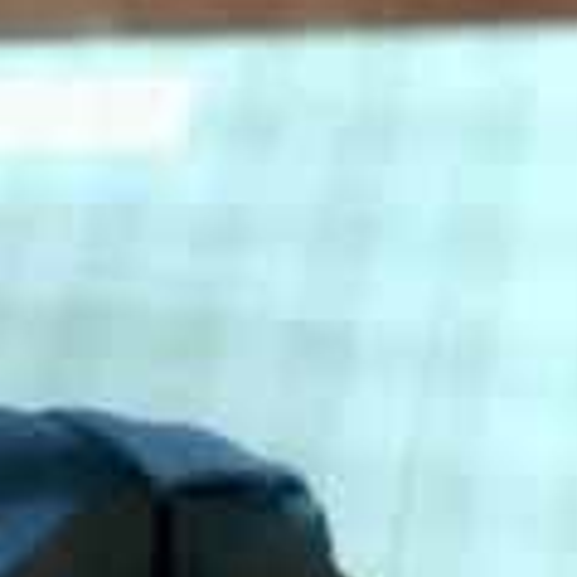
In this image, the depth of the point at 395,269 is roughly 649mm.
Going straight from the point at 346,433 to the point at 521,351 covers 103mm.
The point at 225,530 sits 157mm from the camera.
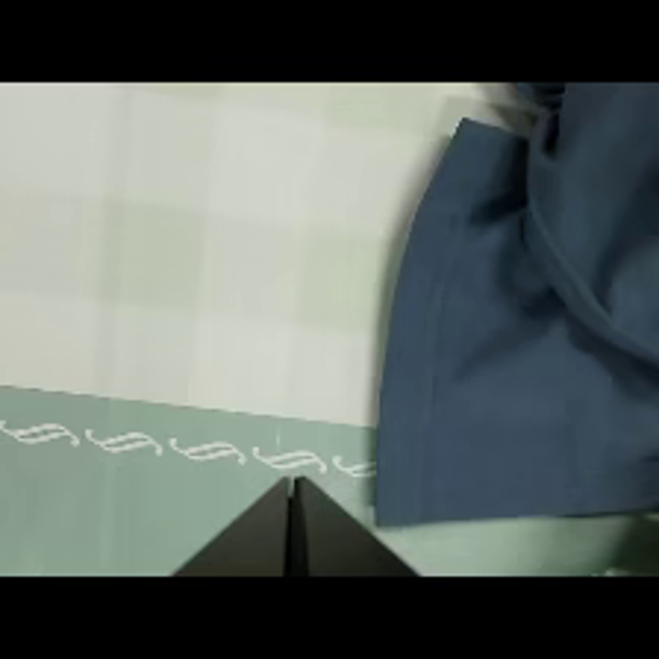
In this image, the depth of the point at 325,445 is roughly 305mm.
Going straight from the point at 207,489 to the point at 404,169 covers 165mm.
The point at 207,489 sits 308mm from the camera.
